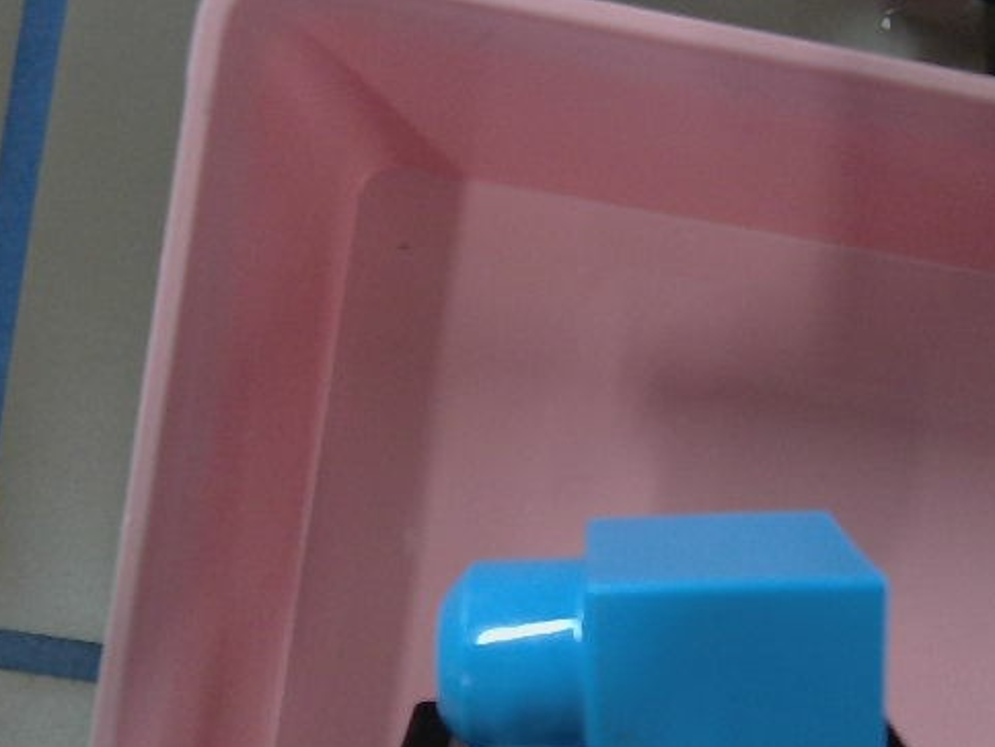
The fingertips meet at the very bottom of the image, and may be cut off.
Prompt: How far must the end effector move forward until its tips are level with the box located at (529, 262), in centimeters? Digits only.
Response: 9.9

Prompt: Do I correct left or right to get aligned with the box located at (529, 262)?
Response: left

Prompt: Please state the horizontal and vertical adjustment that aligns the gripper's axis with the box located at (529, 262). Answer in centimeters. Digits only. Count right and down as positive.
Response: -2.7, -8.3

